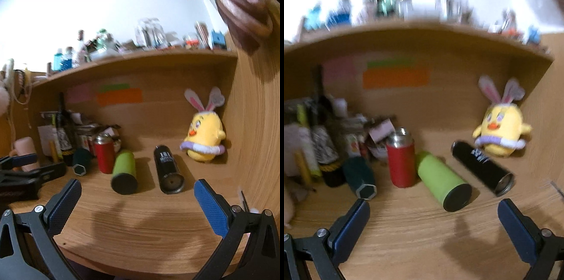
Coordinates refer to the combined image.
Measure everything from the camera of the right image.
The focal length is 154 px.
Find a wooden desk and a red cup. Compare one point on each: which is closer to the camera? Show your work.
Wooden desk: pixel (424, 244), depth: about 22.3 cm
Red cup: pixel (401, 162), depth: about 31.6 cm
Depths: 22.3 < 31.6
Closer: wooden desk
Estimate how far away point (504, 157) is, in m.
0.494
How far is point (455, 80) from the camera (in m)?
0.470
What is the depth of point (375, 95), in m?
0.434
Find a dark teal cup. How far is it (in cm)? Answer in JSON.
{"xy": [359, 177], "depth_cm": 29.0}
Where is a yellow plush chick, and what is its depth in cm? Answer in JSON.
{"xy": [503, 134], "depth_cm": 43.2}
